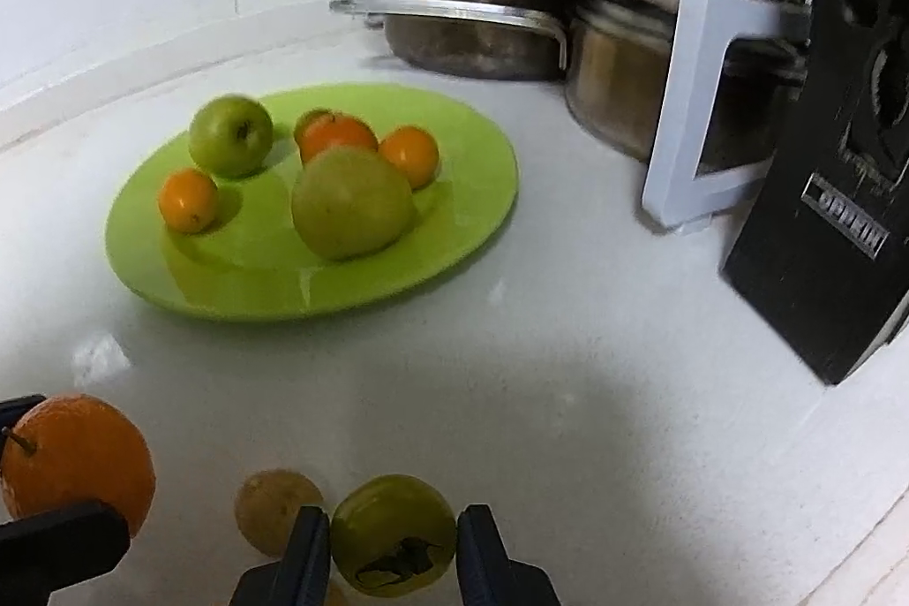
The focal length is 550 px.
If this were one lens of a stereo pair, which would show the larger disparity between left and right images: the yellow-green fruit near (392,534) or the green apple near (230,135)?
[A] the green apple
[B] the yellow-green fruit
B
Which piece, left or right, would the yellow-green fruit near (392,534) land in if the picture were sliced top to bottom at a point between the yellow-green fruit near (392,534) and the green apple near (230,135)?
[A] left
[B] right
B
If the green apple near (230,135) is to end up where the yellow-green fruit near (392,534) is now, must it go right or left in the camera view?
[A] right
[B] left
A
